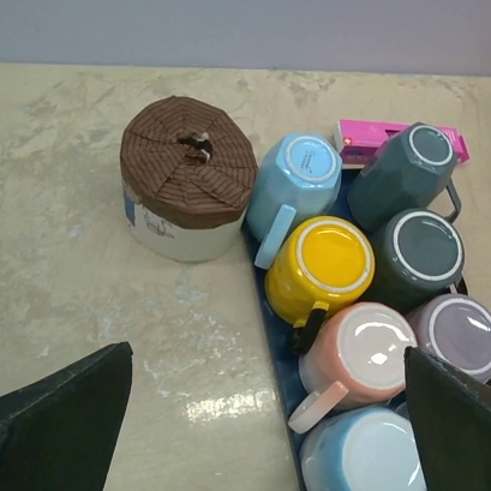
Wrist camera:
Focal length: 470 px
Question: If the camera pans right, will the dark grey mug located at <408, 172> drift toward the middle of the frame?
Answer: yes

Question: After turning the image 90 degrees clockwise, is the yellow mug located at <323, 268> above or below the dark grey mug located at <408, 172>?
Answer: above

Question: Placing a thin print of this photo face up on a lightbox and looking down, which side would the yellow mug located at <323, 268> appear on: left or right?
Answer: right

